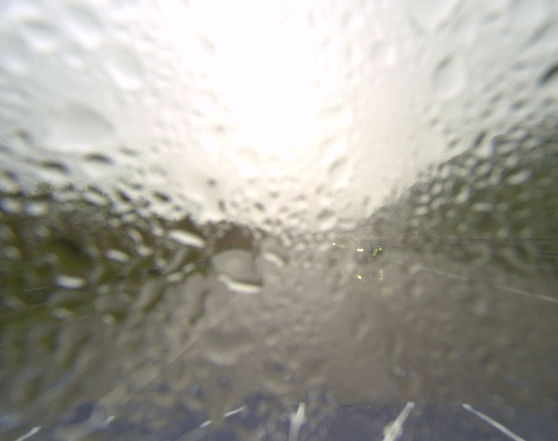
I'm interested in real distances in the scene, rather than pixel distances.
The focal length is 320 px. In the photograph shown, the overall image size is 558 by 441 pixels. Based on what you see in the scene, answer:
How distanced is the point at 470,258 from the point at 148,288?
18731 mm

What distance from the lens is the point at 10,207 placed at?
54.5 ft

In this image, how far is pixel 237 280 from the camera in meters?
13.8

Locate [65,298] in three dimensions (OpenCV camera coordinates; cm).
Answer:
(-478, 180, 750)

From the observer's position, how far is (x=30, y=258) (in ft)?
41.1

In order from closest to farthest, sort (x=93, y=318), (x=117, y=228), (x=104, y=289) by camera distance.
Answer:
1. (x=93, y=318)
2. (x=104, y=289)
3. (x=117, y=228)

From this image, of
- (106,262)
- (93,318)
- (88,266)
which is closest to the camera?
(93,318)

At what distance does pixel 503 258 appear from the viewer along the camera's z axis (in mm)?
16292

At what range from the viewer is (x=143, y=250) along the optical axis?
68.8ft

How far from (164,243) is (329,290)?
19021mm

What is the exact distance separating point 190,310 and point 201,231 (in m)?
33.0

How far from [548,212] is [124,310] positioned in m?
60.1

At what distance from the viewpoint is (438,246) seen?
24564 millimetres

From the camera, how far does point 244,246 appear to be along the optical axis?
156ft

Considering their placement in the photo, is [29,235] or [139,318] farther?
[29,235]

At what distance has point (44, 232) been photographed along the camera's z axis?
51.5 ft

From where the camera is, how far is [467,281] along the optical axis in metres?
10.8

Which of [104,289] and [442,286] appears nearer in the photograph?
[104,289]

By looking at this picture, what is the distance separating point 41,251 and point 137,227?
1258 centimetres

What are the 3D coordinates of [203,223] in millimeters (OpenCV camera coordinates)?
(-10765, 724, 47827)

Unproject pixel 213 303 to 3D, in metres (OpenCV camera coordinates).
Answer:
(-1.79, 2.34, 8.94)

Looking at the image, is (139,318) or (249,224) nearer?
(139,318)

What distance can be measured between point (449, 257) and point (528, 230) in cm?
3539
